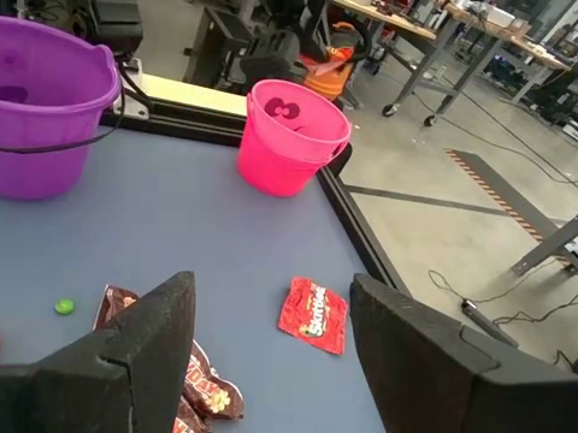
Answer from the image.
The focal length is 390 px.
Prompt: After the dark brown candy seen at column 213, row 395 and the red candy wrapper seen at column 312, row 319 trade places, the dark brown candy seen at column 213, row 395 ends up on which side of where it started in the image, right or left?
Response: right

Prompt: Of the dark brown candy seen at column 213, row 395 or the red candy wrapper seen at column 312, row 319, which one would someone be wrong to call the one on the left in this photo?
Response: the red candy wrapper

